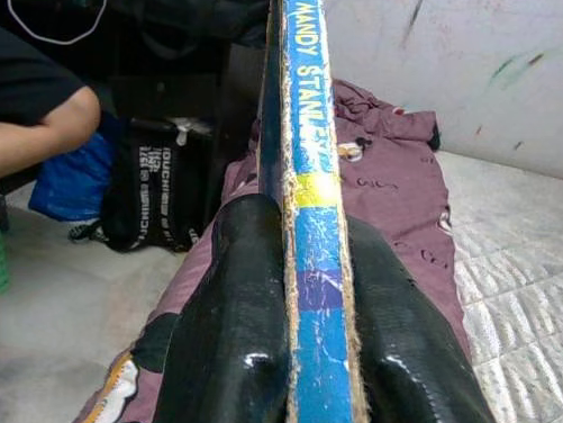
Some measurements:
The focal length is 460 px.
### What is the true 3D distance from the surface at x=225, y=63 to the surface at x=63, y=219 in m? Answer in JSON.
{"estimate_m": 0.72}

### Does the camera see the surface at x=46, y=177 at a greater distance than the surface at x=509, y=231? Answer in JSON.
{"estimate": true}

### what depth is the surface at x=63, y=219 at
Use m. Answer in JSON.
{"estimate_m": 1.38}

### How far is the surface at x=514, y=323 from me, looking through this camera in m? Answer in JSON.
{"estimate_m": 0.72}

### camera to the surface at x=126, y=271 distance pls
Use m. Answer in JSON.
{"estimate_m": 1.26}

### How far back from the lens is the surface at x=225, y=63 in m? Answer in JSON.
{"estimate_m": 1.08}

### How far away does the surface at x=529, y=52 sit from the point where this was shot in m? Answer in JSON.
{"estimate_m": 1.26}

